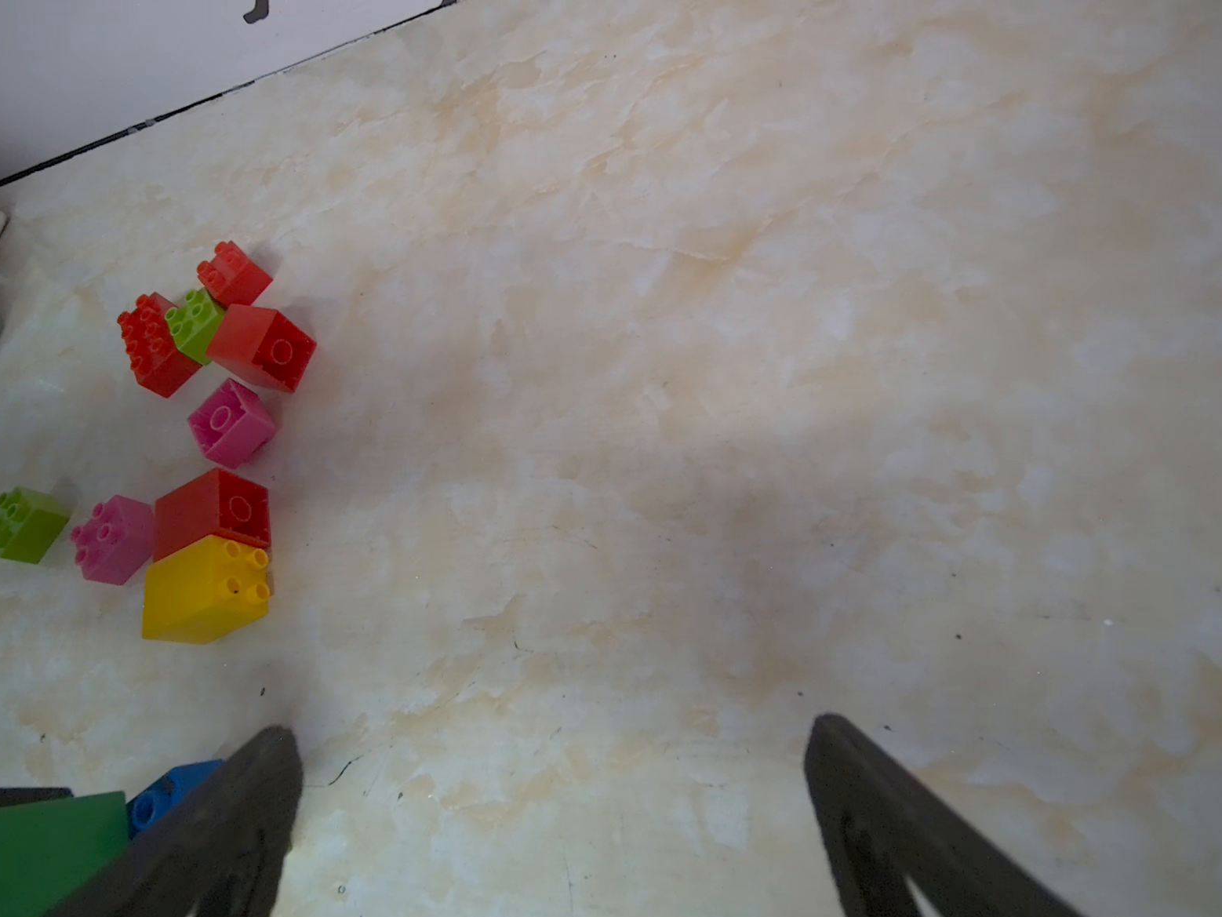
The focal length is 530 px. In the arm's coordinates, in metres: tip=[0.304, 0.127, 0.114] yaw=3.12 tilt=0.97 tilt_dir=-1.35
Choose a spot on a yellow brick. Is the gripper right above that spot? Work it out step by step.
Yellow brick: at (206, 591)
Going straight down, the gripper lands at: (656, 745)
Error right in the image ≈ -0.186 m
Error up in the image ≈ 0.054 m
Image right, in the arm's axes = (cos(yaw), sin(yaw)) = (cos(3.12), sin(3.12)) = (-1.000, 0.022)
Image up, in the arm's axes = (-sin(yaw), cos(yaw)) = (-0.022, -1.000)
Move = error right × image right + error up × image up = -0.186 × (-1.000, 0.022) + 0.054 × (-0.022, -1.000) = (0.185, -0.058) m
Goal = tip + move = (0.304, 0.127) + (0.185, -0.058) = (0.489, 0.069) m
Distance to move = √(0.185² + (-0.058)²) = 0.194 m
Lined up (within 0.02 m)? 0.194 ≥ 0.02, so no
